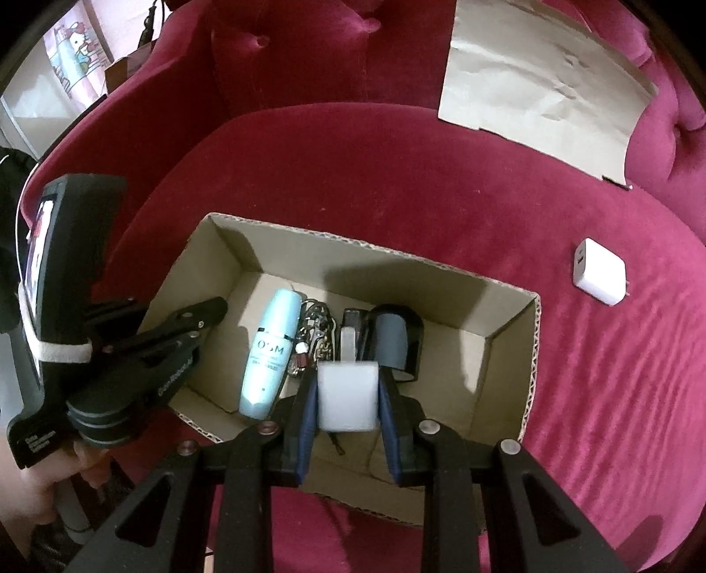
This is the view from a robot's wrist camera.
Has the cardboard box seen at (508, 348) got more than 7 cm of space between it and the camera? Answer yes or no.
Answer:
yes
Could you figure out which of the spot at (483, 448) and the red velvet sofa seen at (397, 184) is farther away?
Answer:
the red velvet sofa seen at (397, 184)
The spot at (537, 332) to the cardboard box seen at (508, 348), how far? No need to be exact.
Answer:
3 cm
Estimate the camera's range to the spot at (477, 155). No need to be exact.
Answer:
24 cm
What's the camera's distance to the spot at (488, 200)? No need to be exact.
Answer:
22 cm
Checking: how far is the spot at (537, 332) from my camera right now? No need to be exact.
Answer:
10 cm
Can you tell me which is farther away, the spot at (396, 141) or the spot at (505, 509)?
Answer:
the spot at (396, 141)
